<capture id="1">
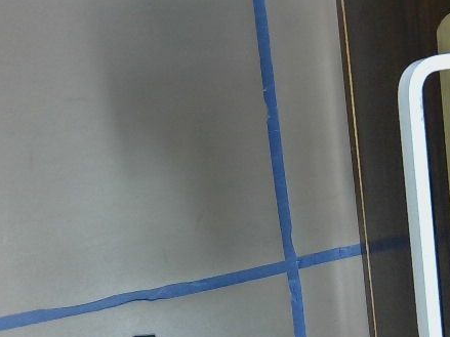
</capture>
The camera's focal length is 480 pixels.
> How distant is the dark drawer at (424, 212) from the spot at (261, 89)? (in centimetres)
~18.2 centimetres
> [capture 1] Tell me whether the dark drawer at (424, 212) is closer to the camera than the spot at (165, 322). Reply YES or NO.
YES
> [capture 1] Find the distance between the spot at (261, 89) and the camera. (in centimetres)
It's 37.8 centimetres away.
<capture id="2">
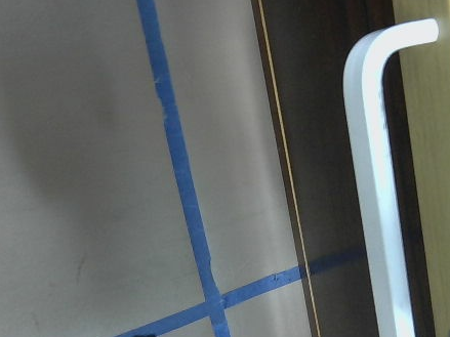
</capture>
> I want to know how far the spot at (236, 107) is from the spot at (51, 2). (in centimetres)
Around 11.8 centimetres, point to point.
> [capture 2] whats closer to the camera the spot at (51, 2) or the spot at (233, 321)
The closer one is the spot at (51, 2).
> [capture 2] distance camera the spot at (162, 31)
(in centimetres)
Around 28.2 centimetres.
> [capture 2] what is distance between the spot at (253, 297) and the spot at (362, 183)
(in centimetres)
Straight line: 18.1 centimetres.
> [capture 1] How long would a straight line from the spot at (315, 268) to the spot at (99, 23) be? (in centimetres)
It comes to 25.7 centimetres.
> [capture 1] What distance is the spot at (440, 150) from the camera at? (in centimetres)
25.9 centimetres from the camera.
